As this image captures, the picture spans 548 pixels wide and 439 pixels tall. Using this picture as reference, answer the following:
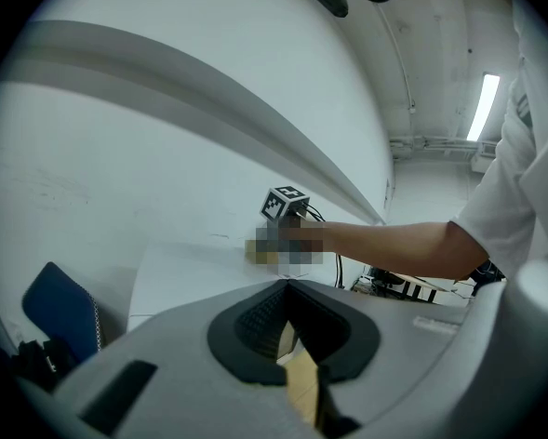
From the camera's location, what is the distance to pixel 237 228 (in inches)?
23.77

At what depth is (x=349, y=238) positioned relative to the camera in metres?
0.219

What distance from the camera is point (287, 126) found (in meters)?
0.521

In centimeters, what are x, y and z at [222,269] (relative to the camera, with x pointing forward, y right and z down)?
(58.5, -22.4, 21.8)

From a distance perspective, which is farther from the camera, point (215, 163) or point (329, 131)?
point (329, 131)

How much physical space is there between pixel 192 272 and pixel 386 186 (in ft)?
9.397

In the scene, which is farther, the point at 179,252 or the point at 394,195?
the point at 394,195

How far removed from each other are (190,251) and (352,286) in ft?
7.532

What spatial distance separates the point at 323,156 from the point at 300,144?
0.152 meters

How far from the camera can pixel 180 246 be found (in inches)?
18.38

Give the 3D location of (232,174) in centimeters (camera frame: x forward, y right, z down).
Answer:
(54.6, -17.2, -18.3)

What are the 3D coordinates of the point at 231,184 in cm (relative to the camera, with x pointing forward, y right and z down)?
(55.2, -17.5, -14.1)

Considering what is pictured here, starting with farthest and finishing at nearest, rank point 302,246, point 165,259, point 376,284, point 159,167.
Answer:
point 376,284
point 165,259
point 159,167
point 302,246

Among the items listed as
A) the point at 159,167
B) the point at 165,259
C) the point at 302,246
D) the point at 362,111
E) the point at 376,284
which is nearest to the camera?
the point at 302,246

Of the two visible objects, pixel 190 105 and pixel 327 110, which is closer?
pixel 190 105

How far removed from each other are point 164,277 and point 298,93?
36.15 inches

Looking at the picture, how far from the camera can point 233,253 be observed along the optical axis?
606mm

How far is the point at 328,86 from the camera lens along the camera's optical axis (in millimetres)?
596

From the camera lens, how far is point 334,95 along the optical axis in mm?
644

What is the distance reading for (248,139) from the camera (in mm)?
559

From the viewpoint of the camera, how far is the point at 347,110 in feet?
2.517

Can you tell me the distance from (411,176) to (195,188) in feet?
13.245

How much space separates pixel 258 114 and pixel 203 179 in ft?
1.105
